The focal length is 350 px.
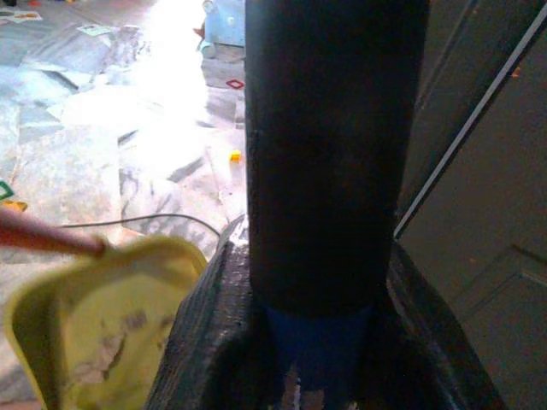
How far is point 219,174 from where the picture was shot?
1.181m

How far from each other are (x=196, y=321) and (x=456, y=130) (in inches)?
16.10

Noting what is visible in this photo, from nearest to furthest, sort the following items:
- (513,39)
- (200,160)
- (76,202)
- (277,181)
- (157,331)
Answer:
(277,181)
(513,39)
(157,331)
(76,202)
(200,160)

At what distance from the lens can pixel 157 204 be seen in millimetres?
1039

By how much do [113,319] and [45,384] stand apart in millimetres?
111

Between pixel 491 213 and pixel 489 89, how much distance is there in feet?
0.524

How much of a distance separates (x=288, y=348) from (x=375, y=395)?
18mm

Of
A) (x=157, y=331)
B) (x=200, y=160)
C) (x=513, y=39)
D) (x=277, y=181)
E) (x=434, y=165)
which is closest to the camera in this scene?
(x=277, y=181)

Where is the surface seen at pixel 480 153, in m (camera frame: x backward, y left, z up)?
(-0.397, -0.238, 0.055)

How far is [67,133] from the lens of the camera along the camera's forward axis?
118.3 cm

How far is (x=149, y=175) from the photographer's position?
112.0 cm

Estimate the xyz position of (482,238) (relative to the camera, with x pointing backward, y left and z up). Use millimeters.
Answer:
(-454, -275, -49)

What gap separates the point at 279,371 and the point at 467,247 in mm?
487

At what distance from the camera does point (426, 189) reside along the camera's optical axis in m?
0.450

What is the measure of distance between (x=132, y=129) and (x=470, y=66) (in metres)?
1.177

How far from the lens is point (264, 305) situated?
0.061m

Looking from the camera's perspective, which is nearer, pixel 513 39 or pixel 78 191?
pixel 513 39

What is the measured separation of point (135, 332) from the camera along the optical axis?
0.520 metres

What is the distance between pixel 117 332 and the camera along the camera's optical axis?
519mm

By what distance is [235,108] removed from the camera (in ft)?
4.900

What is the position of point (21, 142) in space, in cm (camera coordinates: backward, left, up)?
(-111.5, 80.9, 19.0)

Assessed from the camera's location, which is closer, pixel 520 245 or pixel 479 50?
pixel 479 50

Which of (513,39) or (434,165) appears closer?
(513,39)
